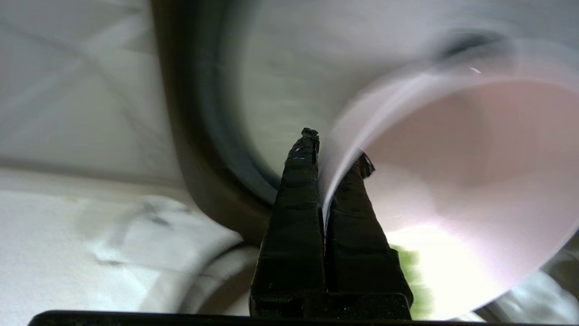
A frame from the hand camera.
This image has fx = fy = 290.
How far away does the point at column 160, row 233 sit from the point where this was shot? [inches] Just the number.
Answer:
15.6
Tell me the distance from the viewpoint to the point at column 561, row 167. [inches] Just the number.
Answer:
5.2
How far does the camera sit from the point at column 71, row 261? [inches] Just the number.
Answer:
14.2
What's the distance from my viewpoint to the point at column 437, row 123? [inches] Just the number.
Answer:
5.7
